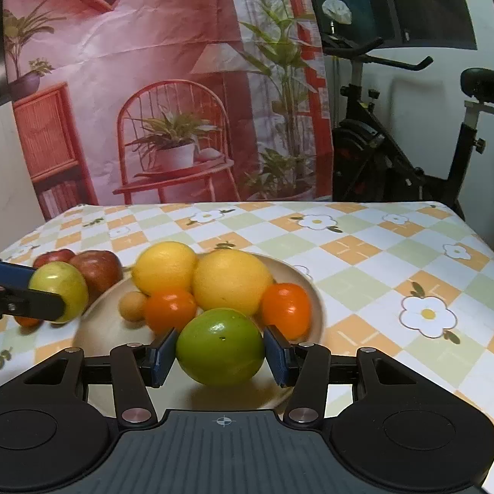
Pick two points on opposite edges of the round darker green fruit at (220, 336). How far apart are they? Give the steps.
Real span ≈ 3.8 cm
Endpoints: (220, 308), (220, 386)
Span in the image = 386 − 308 = 78 px
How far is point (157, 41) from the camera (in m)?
0.73
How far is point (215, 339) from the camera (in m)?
0.12
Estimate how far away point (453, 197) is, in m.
0.75
